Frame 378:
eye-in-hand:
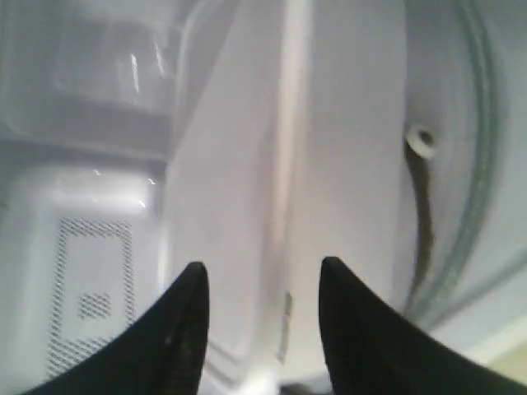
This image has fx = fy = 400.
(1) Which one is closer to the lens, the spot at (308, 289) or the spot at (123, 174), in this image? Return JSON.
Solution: {"result": "spot at (308, 289)"}
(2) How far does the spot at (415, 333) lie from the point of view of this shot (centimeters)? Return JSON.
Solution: {"result_cm": 8.0}
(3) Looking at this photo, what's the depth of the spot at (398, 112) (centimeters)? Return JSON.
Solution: {"result_cm": 18.0}
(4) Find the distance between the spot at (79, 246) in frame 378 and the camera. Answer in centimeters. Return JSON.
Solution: {"result_cm": 31.0}
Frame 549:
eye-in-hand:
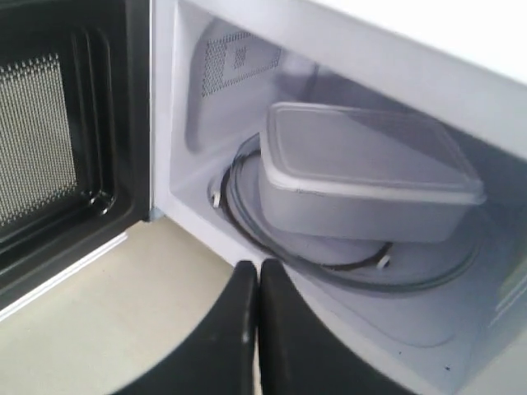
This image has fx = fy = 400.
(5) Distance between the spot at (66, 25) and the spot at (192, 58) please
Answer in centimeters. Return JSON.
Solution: {"result_cm": 9.9}
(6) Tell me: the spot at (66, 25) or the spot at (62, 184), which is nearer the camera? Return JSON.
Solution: {"result": "spot at (66, 25)"}
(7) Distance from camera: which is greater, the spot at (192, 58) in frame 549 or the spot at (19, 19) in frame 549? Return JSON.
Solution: {"result": "spot at (192, 58) in frame 549"}
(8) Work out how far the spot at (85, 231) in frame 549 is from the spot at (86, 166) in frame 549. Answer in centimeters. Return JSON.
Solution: {"result_cm": 5.8}
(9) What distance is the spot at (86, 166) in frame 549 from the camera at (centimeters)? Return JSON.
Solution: {"result_cm": 33.0}
